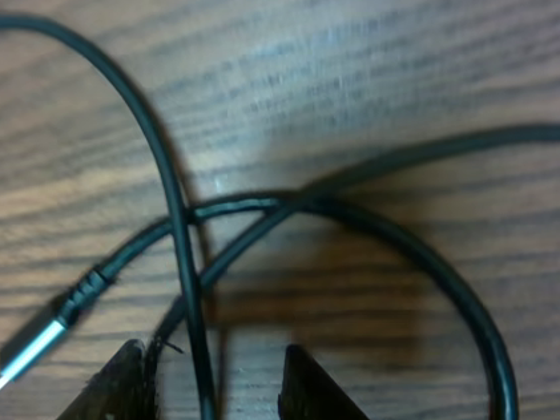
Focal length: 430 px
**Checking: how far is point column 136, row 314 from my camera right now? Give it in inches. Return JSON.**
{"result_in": 4.4}

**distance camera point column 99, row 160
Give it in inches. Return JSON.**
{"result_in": 4.2}

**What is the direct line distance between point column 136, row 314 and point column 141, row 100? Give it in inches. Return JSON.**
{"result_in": 2.2}

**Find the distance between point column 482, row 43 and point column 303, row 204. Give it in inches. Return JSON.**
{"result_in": 2.0}

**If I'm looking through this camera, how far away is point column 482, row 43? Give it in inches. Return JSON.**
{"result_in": 3.9}

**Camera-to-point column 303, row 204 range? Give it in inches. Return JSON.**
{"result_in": 4.1}

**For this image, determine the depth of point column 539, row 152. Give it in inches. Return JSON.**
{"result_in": 4.0}

